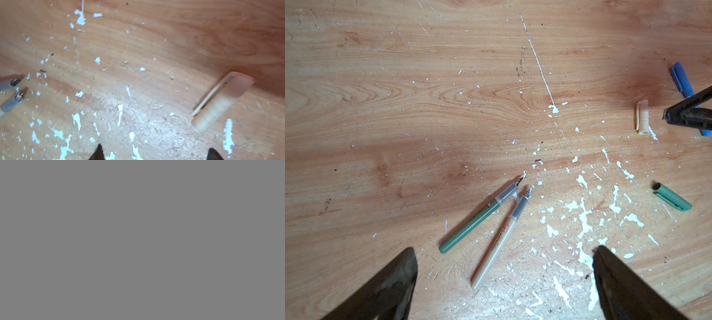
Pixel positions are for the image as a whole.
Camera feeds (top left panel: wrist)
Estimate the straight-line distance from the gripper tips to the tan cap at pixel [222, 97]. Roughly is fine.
7 cm

